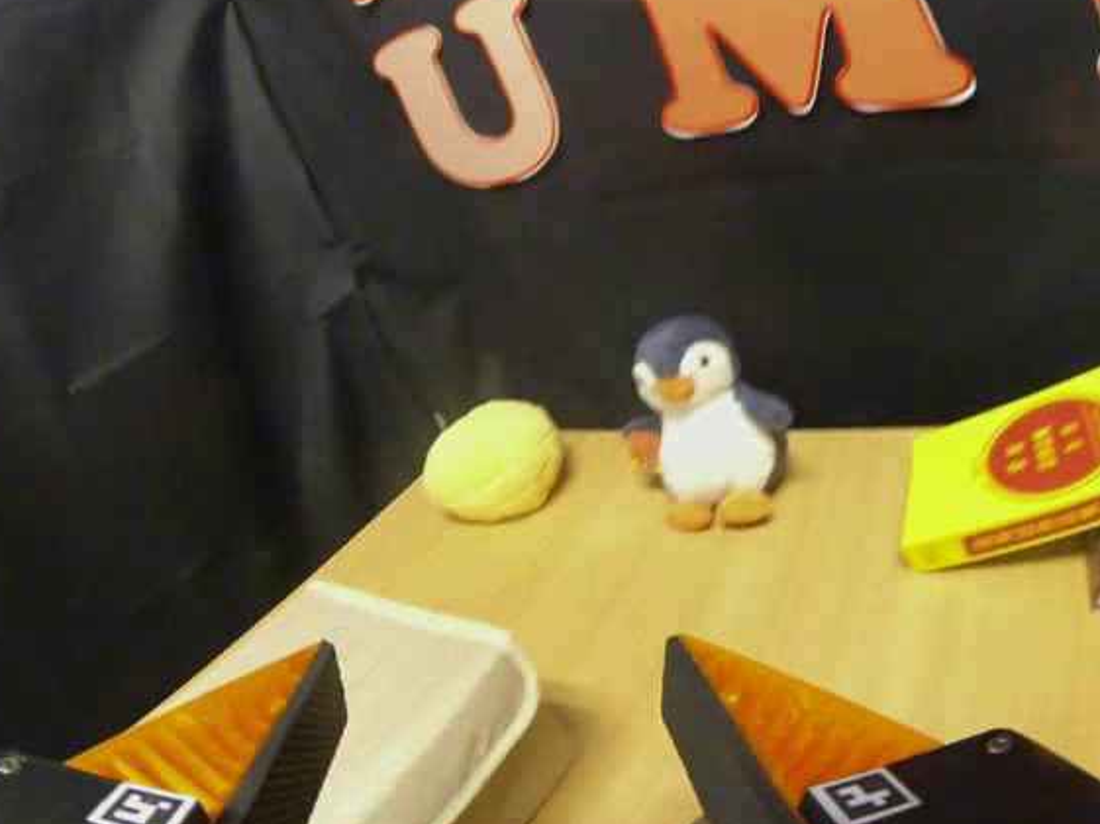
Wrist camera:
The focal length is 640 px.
From the camera's viewpoint, would 'go right of the plush penguin' be a good hint for finding the yellow bun-shaped toy?
A) no B) yes
Answer: A
Which side of the yellow bun-shaped toy needs a block so the plush penguin can't slide sideways into it, left or right, from the camera's view?
A) left B) right
Answer: B
To bring the yellow carton at pixel [1028, 487] to the middle of the view, should the image content be dragged right or left?
A) left B) right
Answer: A
